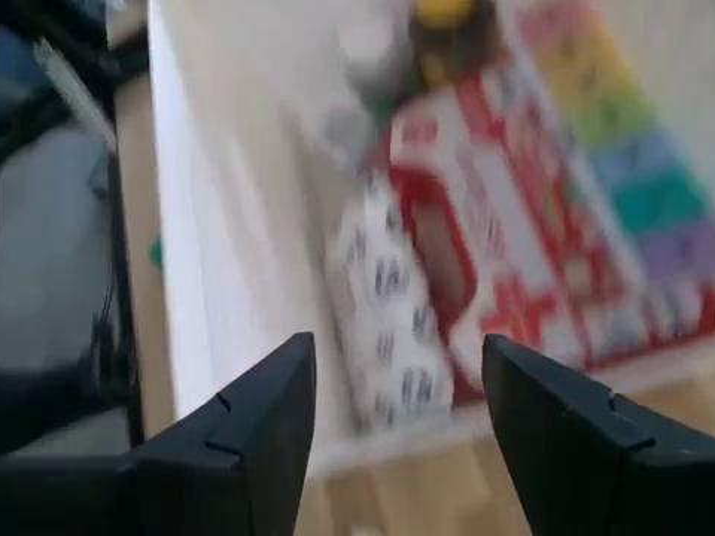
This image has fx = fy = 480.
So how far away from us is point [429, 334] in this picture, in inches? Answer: 12.6 inches
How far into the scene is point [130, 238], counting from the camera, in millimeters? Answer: 599 millimeters
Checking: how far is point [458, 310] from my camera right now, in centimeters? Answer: 33.0 centimeters
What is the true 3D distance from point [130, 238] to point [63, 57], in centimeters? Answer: 27.2 centimeters
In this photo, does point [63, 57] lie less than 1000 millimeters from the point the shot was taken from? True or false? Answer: true
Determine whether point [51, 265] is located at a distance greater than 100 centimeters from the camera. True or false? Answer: true
